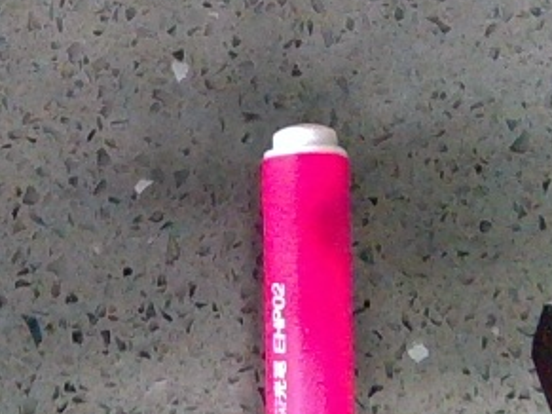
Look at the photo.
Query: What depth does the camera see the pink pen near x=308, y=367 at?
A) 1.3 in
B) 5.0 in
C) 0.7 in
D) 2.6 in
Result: B)
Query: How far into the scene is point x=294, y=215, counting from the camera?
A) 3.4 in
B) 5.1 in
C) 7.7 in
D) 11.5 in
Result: B)
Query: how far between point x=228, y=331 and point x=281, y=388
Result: 0.6 in
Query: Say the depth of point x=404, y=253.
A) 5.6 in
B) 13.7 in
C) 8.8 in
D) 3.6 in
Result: A)
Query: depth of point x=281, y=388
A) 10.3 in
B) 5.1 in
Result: B)
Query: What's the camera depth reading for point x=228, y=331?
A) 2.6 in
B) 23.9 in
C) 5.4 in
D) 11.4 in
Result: C)
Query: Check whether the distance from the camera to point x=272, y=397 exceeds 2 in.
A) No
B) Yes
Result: B)
